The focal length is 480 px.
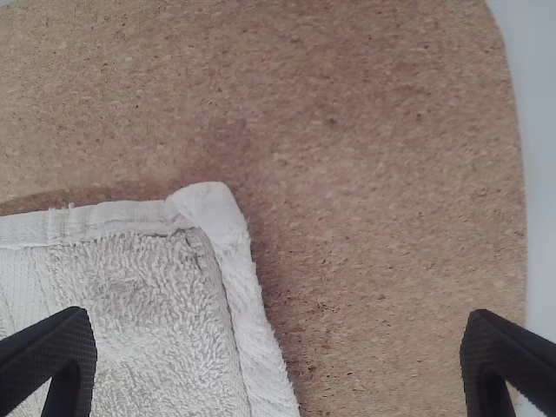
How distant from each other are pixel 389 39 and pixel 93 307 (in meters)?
0.11

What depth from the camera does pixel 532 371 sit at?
66 mm

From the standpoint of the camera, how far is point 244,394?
124mm

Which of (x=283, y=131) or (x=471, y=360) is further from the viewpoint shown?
(x=283, y=131)

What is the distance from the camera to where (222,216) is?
116 millimetres

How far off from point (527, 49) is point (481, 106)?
2.9 cm

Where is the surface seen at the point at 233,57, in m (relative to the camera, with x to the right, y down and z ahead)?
(-0.013, -0.040, 0.112)

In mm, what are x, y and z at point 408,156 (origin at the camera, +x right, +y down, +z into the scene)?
(30, -15, 113)

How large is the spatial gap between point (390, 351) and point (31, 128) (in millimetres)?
118

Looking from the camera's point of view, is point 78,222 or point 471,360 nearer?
point 471,360

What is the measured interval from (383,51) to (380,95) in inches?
0.45

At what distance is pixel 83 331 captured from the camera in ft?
0.31

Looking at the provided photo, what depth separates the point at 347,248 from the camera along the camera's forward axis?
11.7 cm

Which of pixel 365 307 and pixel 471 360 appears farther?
pixel 365 307

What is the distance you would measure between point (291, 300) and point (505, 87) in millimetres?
80

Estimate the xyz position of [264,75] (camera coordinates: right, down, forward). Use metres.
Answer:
(-0.005, -0.035, 0.113)

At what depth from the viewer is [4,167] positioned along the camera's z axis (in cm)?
12.0

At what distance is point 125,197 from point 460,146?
86 mm

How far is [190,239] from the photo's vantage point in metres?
0.12

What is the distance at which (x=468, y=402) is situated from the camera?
3.60 inches

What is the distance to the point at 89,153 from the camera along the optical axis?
0.386ft
